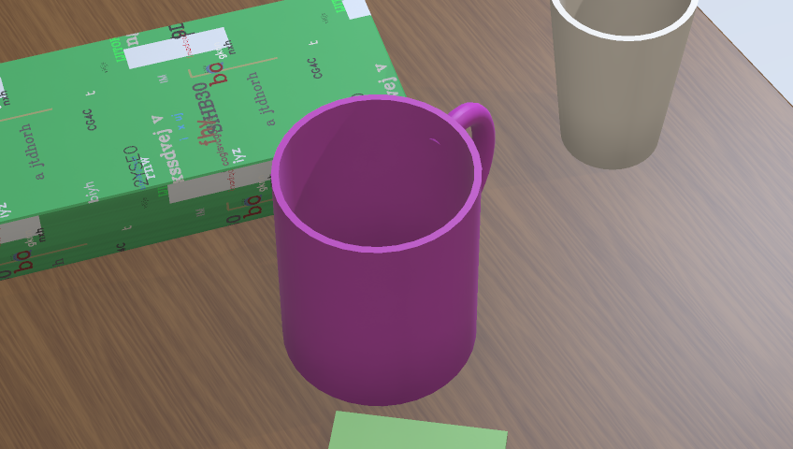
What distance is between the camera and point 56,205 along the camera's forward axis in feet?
3.17

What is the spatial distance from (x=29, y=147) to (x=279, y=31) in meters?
0.13

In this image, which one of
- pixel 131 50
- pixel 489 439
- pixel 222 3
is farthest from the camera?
pixel 222 3

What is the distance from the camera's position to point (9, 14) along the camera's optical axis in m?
1.09

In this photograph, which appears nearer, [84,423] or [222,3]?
[84,423]

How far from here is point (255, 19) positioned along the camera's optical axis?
1038 millimetres

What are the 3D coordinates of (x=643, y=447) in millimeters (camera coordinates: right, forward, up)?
(102, 930, -92)

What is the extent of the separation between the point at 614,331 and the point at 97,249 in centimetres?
23.0

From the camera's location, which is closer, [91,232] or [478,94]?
[91,232]

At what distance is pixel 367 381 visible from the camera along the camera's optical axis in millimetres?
931

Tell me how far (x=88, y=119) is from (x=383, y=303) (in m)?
0.19

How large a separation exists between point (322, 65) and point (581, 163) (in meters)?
0.13

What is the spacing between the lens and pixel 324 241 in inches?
34.23

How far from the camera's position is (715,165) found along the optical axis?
1.03m

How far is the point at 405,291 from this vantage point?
887 mm

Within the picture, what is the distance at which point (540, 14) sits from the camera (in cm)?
109.2

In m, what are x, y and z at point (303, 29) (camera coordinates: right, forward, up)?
(-0.043, 1.033, 0.090)
